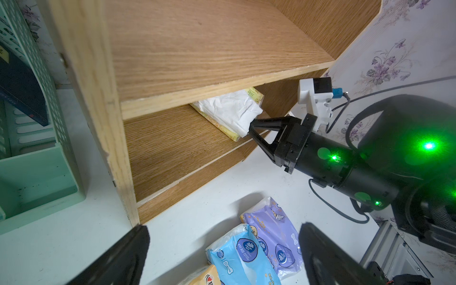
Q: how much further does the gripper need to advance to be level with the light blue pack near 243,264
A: Roughly 10.8 cm.
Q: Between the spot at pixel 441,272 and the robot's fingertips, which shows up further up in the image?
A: In the image, the robot's fingertips appear further up.
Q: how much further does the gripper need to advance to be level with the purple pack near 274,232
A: Roughly 16.6 cm.
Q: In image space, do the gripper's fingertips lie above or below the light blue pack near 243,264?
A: In the frame, the gripper's fingertips are above the light blue pack near 243,264.
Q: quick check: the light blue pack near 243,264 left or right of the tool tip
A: For the light blue pack near 243,264, it's right.
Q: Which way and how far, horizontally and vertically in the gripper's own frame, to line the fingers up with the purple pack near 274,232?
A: Shift 10.9 cm right and 23.9 cm down.
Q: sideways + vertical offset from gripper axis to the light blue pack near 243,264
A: It's 3.3 cm right and 24.5 cm down.
